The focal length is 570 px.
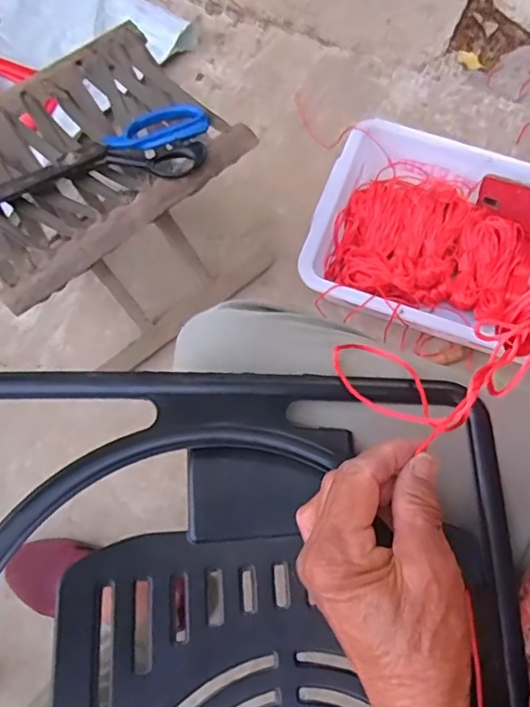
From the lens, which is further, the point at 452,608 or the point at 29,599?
the point at 29,599

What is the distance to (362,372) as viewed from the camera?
35.2cm

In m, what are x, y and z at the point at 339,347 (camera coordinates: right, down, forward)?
(0.049, -0.002, 0.362)

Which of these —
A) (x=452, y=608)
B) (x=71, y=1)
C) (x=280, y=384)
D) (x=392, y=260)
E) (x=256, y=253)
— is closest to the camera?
(x=452, y=608)

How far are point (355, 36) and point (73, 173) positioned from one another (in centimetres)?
71.8

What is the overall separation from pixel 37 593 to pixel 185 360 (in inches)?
19.69

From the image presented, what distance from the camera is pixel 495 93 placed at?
1061mm

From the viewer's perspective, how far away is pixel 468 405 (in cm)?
27.9

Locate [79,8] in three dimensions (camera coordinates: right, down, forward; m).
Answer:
(-0.334, -0.632, 1.159)

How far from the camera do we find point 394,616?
22.0cm

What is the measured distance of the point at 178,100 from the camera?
2.327 ft

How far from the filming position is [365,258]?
2.712 ft

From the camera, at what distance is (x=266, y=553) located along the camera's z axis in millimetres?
324

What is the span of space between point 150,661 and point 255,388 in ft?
0.514

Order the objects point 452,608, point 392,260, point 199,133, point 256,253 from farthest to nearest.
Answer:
1. point 256,253
2. point 392,260
3. point 199,133
4. point 452,608

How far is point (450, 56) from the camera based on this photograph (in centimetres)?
110.7

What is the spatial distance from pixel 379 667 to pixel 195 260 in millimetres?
702

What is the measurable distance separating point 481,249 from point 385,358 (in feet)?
1.903

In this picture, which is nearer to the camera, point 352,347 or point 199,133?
point 352,347

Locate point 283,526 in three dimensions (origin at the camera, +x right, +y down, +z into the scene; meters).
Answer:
(0.012, 0.103, 0.330)

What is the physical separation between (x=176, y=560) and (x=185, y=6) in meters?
1.172

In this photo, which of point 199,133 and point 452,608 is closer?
point 452,608

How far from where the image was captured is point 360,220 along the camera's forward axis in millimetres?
860
